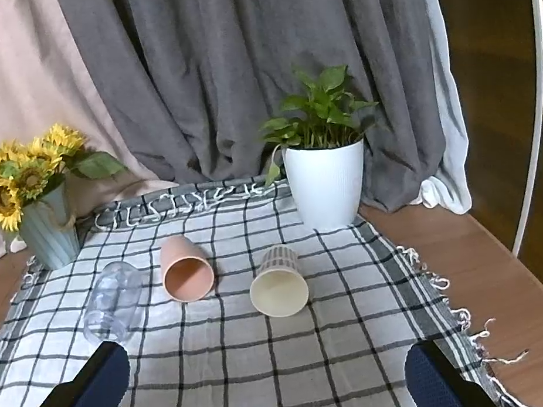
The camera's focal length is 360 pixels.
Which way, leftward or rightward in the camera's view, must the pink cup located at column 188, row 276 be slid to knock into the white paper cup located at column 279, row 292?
rightward

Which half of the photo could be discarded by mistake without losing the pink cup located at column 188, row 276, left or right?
right

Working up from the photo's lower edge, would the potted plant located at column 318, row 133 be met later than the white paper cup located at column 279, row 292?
yes

